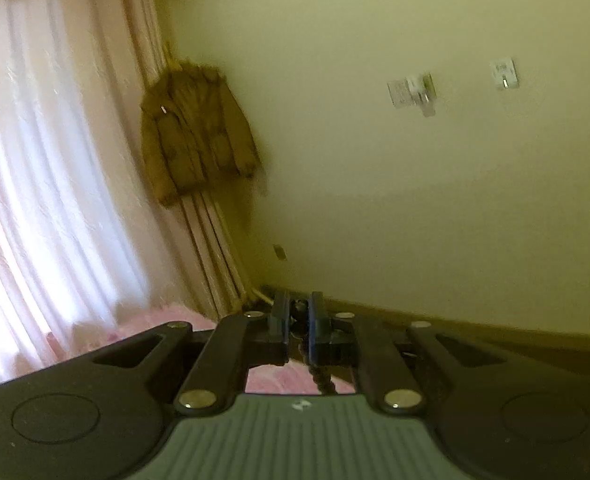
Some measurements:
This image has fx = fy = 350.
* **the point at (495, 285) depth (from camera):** 120 centimetres
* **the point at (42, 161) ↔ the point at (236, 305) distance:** 138 centimetres
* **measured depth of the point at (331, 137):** 145 centimetres
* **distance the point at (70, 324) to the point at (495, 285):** 194 centimetres
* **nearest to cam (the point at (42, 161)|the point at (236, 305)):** the point at (42, 161)
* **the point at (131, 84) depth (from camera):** 163 centimetres
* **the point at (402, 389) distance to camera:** 6 centimetres
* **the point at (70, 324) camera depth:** 147 centimetres
